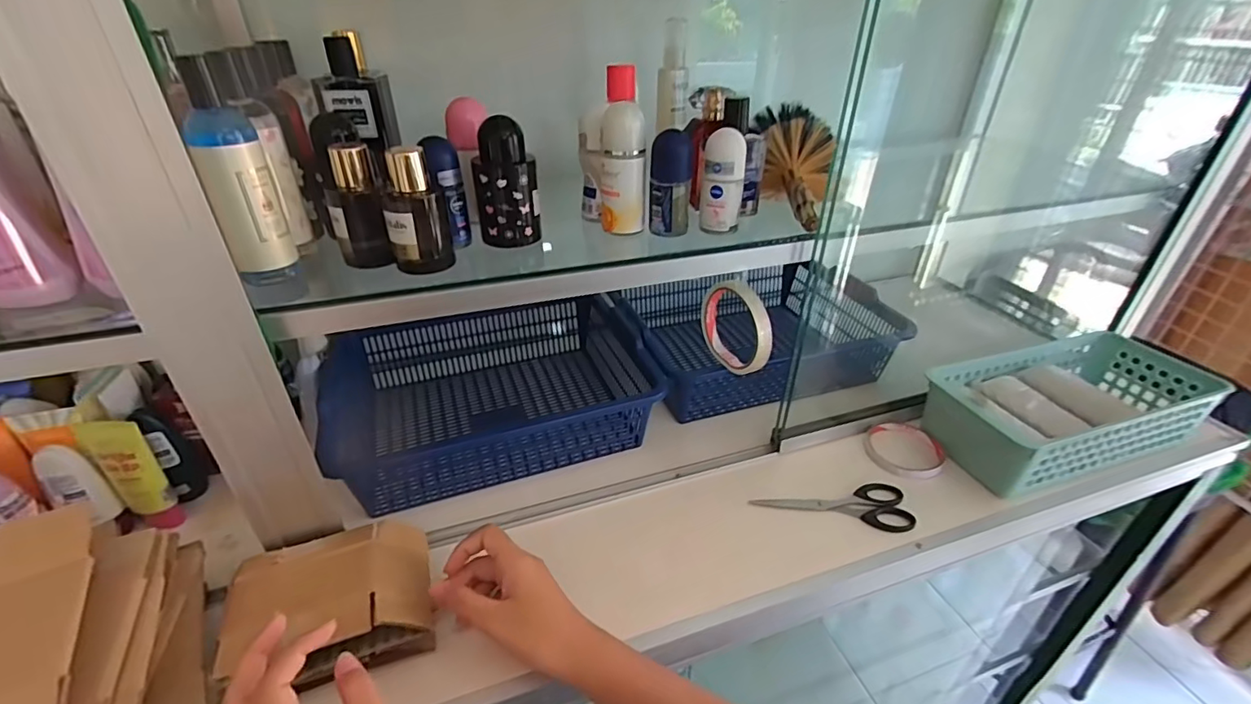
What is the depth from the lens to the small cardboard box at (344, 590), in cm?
41.2
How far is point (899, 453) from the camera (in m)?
0.603
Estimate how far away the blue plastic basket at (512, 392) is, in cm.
64.9
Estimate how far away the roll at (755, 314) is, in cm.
51.3
